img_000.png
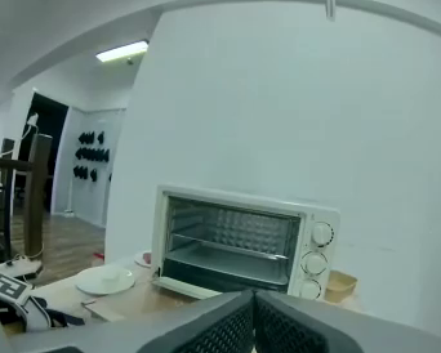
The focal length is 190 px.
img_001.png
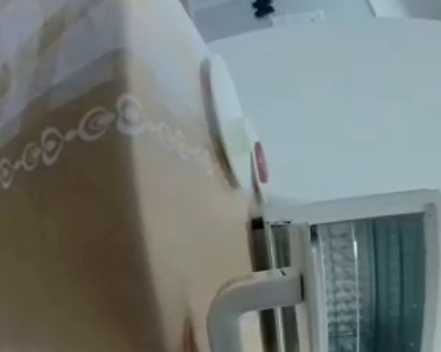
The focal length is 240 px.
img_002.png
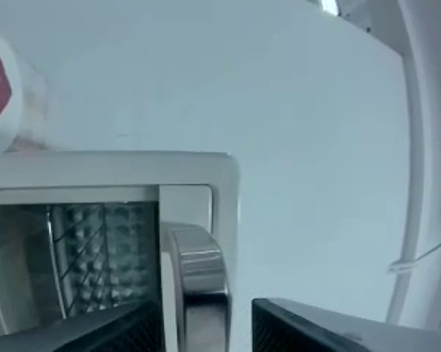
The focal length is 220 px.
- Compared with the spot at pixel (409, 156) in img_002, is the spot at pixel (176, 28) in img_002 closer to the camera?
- yes
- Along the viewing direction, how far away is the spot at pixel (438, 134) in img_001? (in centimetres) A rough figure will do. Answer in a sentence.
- Relative to the camera, the spot at pixel (438, 134) in img_001 sits at a depth of 57cm.
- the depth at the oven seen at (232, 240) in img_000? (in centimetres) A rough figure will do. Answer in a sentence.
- The distance between the lens and the oven seen at (232, 240) in img_000 is 64cm.
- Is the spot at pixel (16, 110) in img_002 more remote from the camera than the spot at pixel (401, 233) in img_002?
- no
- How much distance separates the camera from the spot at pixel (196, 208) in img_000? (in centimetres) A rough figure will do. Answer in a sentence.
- From where the picture was taken, the spot at pixel (196, 208) in img_000 is about 61cm away.
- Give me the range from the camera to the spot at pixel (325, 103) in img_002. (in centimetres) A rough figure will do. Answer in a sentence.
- The spot at pixel (325, 103) in img_002 is at a depth of 65cm.
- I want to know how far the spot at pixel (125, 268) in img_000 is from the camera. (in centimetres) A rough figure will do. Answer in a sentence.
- The distance from the camera to the spot at pixel (125, 268) in img_000 is 53cm.
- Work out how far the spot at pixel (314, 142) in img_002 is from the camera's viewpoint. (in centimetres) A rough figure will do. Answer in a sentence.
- The spot at pixel (314, 142) in img_002 has a depth from the camera of 63cm.
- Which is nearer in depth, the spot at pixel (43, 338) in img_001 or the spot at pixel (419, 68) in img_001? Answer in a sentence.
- Between the spot at pixel (419, 68) in img_001 and the spot at pixel (43, 338) in img_001, the nearer to the camera turns out to be the spot at pixel (43, 338) in img_001.
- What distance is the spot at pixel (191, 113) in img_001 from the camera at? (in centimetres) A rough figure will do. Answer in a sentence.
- The spot at pixel (191, 113) in img_001 is at a depth of 18cm.
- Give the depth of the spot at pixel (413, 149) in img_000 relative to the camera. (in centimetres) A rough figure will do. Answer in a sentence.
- The z-distance from the camera to the spot at pixel (413, 149) in img_000 is 56cm.
